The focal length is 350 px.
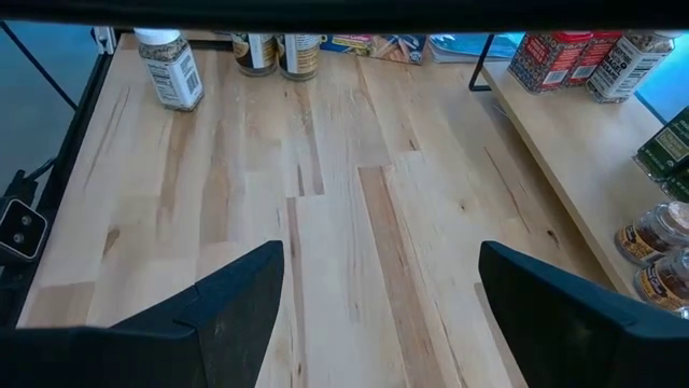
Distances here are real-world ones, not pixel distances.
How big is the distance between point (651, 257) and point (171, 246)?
17.61 inches

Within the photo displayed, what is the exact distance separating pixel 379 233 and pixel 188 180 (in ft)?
0.73

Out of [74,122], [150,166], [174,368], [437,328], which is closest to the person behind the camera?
[174,368]

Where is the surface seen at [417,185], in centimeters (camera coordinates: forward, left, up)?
(41.4, -7.8, 1.2)

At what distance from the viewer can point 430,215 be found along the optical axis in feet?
1.28

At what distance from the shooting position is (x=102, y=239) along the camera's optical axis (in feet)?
1.12

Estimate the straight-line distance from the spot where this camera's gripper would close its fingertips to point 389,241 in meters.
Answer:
0.26

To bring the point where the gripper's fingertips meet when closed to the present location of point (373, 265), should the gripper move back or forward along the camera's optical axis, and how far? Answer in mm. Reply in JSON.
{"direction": "forward", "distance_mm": 241}

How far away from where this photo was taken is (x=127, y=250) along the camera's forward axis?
0.34 meters

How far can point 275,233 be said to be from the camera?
14.24 inches

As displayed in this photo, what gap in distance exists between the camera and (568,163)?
1.296 feet

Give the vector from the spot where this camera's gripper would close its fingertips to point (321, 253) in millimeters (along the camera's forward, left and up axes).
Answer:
(243, 41, -40)

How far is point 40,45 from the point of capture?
0.50 m

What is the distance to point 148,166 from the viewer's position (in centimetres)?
39.6

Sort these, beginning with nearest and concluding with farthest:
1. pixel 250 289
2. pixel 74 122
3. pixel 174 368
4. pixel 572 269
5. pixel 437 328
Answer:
pixel 174 368 < pixel 250 289 < pixel 437 328 < pixel 572 269 < pixel 74 122

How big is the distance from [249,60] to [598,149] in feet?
1.51

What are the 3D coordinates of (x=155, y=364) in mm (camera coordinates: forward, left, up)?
(48, 27, -23)

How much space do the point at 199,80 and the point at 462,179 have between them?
1.178 feet

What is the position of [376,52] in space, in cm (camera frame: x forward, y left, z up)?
(55.0, -3.9, 22.8)

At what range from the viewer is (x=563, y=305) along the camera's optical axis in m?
0.07

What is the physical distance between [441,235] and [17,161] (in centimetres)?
47.6

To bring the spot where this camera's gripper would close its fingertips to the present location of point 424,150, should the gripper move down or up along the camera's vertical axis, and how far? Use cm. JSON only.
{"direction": "up", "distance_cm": 7.8}

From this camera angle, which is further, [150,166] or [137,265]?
[150,166]

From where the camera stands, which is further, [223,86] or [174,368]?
[223,86]

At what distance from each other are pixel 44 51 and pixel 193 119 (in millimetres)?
269

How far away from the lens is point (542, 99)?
1.505 feet

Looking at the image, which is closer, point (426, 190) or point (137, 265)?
point (137, 265)
